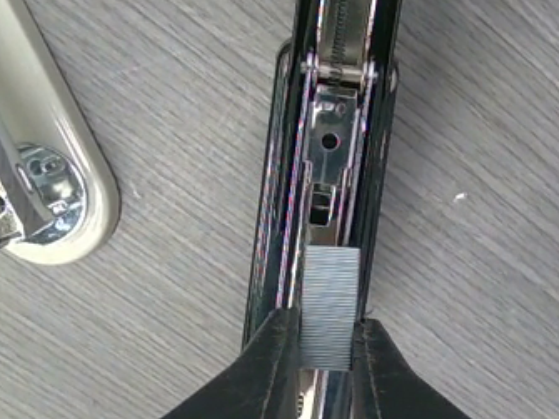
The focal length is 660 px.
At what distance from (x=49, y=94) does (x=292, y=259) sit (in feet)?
0.255

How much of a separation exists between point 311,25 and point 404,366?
0.083 metres

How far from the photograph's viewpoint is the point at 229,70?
0.586ft

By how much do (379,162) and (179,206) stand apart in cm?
6.1

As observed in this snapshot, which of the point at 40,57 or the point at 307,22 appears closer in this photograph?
the point at 307,22

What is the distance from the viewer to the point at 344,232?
0.522 feet

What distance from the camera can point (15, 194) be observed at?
0.162 meters

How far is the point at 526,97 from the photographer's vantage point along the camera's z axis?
17.4 centimetres

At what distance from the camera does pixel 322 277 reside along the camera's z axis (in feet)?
0.481

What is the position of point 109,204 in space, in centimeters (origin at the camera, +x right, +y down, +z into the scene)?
(-4.7, -0.1, 18.6)

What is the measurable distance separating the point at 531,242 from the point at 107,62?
12.8 cm

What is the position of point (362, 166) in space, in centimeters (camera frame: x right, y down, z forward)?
(2.0, -1.0, 15.6)

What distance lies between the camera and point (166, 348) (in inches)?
7.92

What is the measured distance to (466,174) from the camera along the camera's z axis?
180mm

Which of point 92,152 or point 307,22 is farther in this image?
point 92,152

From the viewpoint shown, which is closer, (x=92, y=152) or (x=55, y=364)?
(x=92, y=152)

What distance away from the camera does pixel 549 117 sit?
17.4 centimetres

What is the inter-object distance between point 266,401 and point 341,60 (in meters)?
0.087

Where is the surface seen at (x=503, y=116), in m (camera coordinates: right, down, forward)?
(0.061, -0.025, 0.175)

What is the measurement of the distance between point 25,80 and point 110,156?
28 millimetres

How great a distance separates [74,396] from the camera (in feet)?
0.683

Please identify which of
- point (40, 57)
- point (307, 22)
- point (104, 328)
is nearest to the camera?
point (307, 22)

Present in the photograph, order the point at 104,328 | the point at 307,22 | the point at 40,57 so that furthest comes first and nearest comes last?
the point at 104,328 > the point at 40,57 > the point at 307,22
